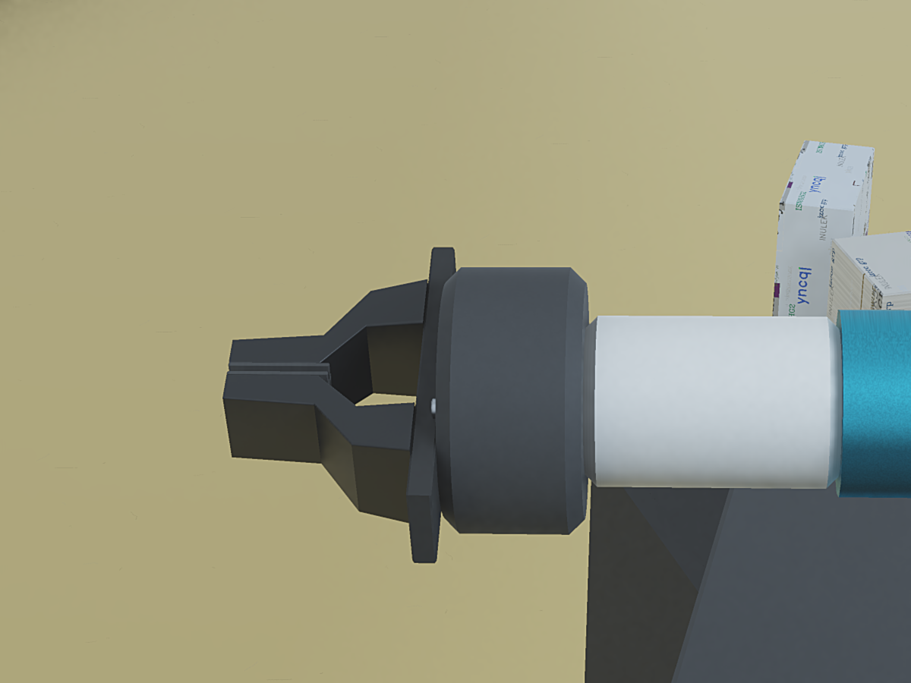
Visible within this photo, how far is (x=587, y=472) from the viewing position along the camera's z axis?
0.696 metres

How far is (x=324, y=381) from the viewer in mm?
698

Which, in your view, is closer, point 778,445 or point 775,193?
point 778,445

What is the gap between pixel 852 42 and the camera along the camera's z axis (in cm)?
388.7

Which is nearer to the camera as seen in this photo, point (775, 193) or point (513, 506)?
point (513, 506)

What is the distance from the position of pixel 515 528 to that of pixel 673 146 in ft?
9.470

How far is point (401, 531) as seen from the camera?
2703mm

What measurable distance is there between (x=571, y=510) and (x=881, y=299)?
2.401 feet

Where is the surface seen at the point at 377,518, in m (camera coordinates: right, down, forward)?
(-0.075, 0.171, 2.724)

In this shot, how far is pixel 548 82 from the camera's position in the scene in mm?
3748

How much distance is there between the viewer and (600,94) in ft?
12.173

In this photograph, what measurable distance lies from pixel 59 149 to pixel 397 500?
2898mm

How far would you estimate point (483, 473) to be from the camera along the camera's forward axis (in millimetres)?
677

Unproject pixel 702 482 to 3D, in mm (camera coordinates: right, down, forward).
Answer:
(61, 34, 693)

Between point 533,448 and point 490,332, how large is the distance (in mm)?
30

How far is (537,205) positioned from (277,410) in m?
2.703

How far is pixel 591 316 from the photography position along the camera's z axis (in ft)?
10.238

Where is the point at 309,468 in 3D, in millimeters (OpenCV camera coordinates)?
(-145, 126, 2811)

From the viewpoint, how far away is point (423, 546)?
0.679m

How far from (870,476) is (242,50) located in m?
3.215
